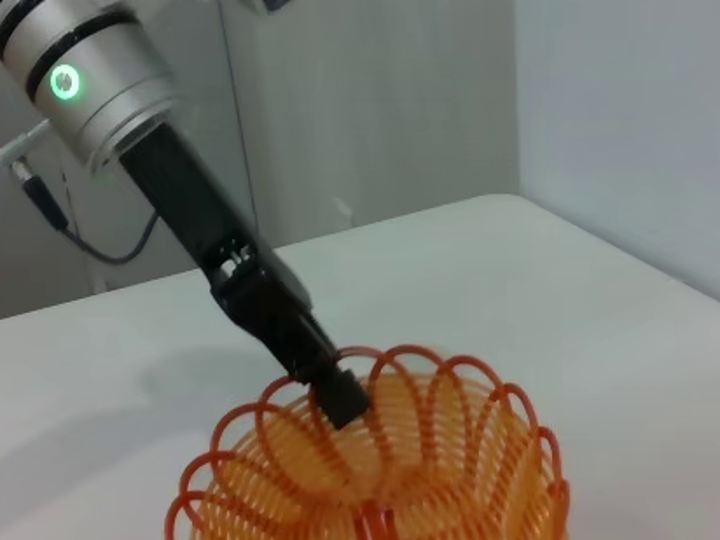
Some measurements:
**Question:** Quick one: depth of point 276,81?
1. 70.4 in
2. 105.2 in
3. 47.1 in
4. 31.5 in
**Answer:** 1

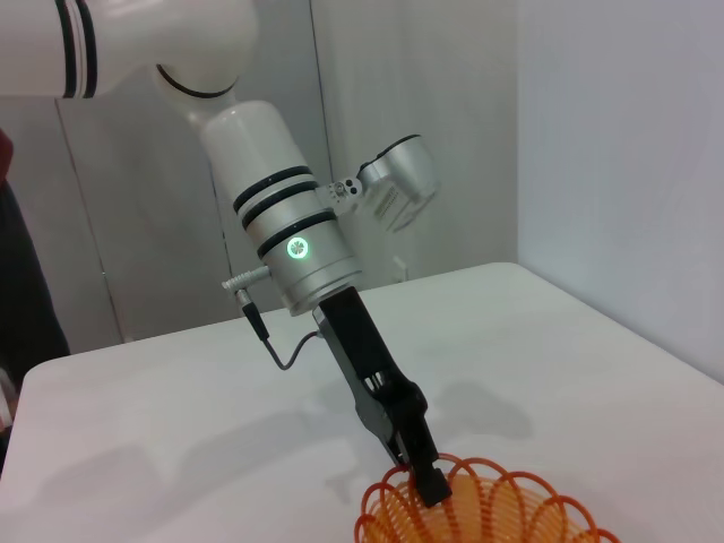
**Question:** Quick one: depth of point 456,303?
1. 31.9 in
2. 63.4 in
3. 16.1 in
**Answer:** 1

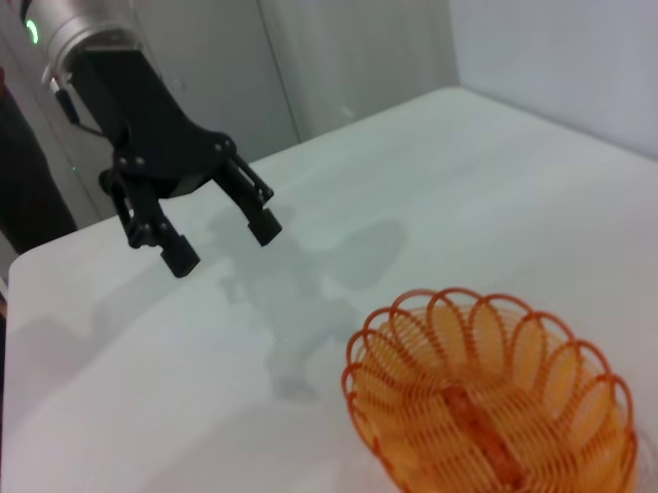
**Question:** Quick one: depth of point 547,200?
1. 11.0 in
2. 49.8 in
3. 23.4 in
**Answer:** 3

